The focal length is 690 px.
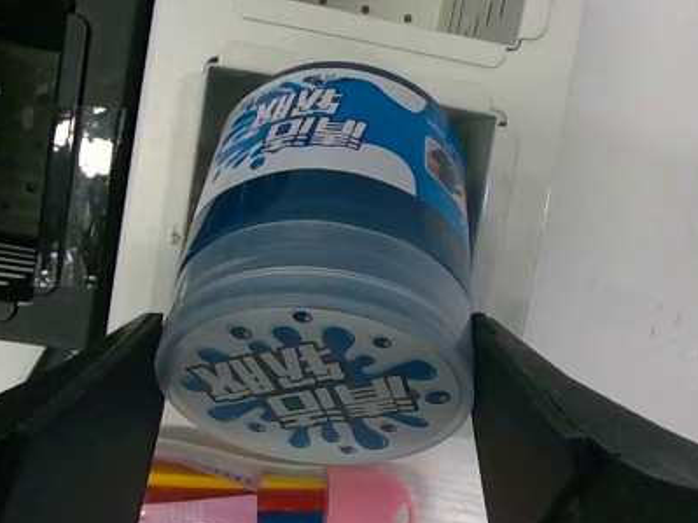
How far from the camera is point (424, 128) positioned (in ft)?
0.497

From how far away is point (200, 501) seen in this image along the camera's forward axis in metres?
0.269

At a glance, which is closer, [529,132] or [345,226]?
[345,226]

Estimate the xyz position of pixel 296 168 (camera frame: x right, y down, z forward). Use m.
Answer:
(-0.010, -0.018, 0.132)

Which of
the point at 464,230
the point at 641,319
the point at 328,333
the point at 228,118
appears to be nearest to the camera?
the point at 328,333

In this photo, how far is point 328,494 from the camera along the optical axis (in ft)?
0.929

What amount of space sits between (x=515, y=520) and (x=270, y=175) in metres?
0.075

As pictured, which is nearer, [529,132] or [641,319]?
[529,132]

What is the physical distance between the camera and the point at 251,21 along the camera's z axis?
0.165 m

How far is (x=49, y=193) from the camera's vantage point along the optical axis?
0.165 meters

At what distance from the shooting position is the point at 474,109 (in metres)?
0.174

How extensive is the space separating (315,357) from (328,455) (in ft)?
0.123

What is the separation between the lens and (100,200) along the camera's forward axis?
0.167 metres

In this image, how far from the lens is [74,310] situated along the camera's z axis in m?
0.169

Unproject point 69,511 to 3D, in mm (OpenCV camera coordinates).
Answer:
(-39, 35, 95)

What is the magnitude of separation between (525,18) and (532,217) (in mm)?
51

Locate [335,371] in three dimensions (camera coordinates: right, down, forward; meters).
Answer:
(-0.003, 0.020, 0.128)

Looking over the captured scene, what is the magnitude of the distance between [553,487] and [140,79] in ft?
0.435

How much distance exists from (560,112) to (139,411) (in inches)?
4.94

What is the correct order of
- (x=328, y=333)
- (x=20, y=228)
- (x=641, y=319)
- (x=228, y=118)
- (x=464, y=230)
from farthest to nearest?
(x=641, y=319), (x=20, y=228), (x=228, y=118), (x=464, y=230), (x=328, y=333)

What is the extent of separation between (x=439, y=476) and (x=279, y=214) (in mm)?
231

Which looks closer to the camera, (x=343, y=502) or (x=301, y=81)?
(x=301, y=81)

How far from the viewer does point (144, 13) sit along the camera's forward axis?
164mm
